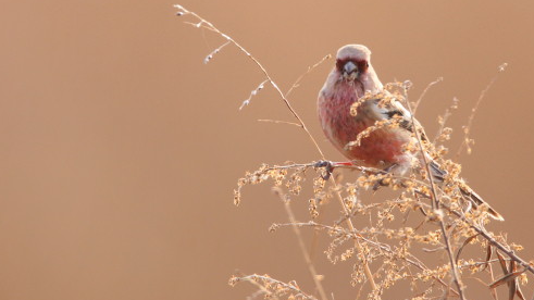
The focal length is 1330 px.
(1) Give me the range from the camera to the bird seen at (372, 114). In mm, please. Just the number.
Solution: 774
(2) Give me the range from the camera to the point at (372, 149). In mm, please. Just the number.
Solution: 773
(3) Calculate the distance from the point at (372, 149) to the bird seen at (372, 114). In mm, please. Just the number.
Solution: 20
